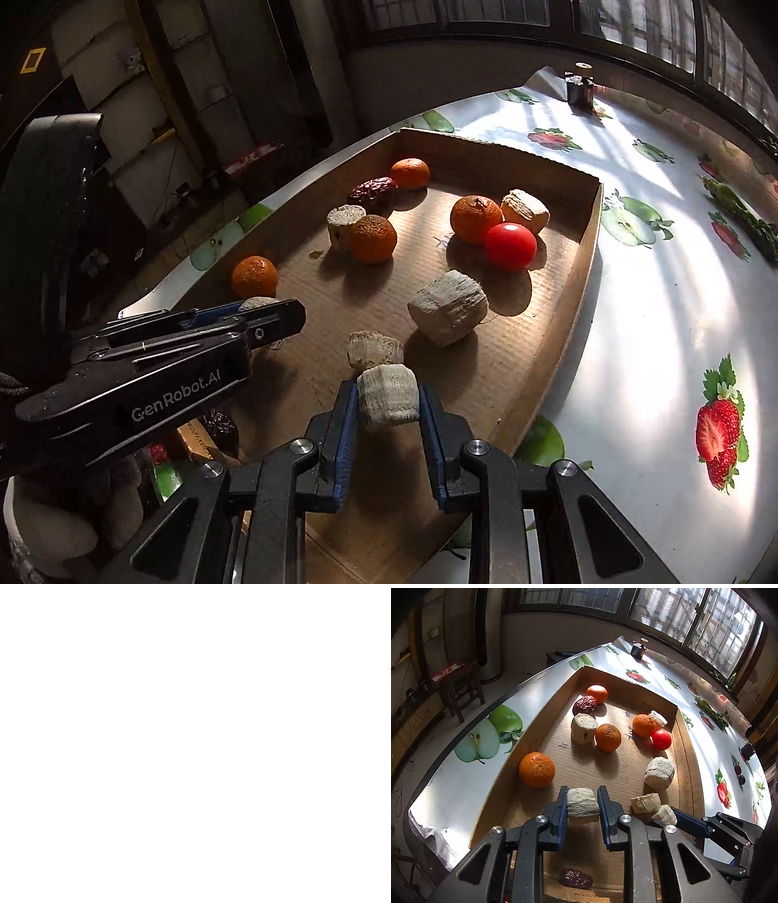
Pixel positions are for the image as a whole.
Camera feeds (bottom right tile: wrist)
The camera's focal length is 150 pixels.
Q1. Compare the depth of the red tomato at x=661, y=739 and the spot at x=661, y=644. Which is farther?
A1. the spot at x=661, y=644

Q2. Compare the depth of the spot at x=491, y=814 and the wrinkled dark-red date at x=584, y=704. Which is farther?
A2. the wrinkled dark-red date at x=584, y=704

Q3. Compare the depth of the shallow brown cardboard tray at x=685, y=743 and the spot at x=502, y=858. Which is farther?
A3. the shallow brown cardboard tray at x=685, y=743

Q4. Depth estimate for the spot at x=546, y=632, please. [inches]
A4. ~43.8 in

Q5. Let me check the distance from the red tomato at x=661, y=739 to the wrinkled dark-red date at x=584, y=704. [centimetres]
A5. ~11.6 cm

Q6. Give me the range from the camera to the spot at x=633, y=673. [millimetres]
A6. ~376 mm

